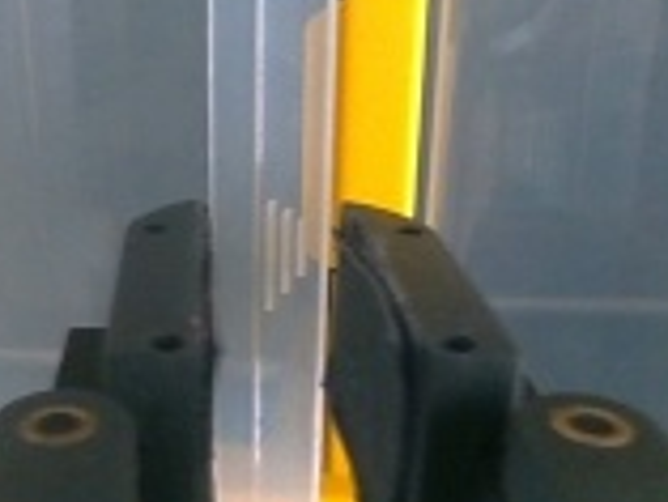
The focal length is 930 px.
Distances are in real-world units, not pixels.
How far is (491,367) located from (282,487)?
0.031 meters

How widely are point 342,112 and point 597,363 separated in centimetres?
9.8

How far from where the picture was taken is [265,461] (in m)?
0.097

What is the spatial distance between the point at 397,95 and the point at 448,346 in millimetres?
69

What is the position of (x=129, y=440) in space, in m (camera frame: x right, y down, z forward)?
(-0.016, 0.014, 0.069)

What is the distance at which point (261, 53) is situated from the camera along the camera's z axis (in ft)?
0.285

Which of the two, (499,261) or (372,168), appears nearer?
(372,168)

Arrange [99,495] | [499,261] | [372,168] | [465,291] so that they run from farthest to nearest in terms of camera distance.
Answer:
[499,261]
[372,168]
[465,291]
[99,495]

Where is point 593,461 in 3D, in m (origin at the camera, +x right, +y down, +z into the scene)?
(0.019, 0.015, 0.071)

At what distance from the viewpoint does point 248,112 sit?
8.8 cm

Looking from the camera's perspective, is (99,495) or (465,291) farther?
(465,291)

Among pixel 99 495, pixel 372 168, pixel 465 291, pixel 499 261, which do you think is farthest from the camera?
pixel 499 261

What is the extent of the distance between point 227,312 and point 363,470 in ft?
0.067

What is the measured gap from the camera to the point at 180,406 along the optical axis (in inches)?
3.00

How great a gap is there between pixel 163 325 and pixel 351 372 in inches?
0.91

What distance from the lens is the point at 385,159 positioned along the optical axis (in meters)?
0.145

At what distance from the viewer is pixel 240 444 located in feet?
0.316

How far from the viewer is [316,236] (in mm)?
93

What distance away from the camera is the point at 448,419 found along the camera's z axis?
0.258 ft

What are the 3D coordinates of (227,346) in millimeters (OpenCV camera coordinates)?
(-11, 10, 94)

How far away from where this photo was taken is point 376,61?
0.458 feet
